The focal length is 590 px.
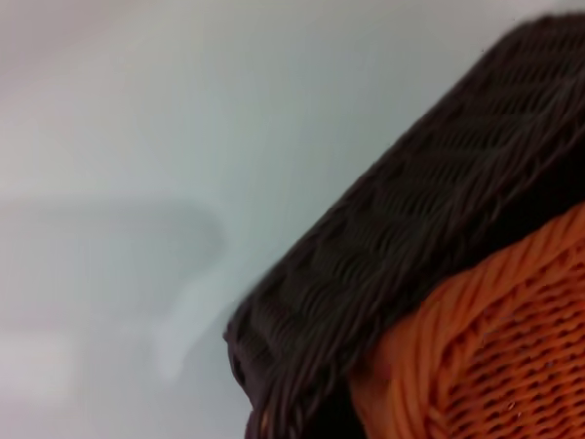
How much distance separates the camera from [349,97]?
0.866ft

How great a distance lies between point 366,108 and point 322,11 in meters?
0.05

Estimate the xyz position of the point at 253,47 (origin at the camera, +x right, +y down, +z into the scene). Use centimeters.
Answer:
(-1.6, -7.1, 24.4)

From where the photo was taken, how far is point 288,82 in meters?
0.25

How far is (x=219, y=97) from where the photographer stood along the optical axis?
0.24 metres

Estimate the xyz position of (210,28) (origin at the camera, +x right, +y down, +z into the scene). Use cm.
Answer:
(-3.2, -7.5, 23.3)

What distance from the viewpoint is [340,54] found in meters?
0.26

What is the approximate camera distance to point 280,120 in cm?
25.6

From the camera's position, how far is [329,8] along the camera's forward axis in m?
0.25

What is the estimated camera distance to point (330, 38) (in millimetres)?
255

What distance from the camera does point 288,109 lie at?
25.6 cm

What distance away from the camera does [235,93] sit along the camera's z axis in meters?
0.24

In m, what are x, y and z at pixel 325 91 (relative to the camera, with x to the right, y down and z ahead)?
(0.014, -0.056, 0.260)
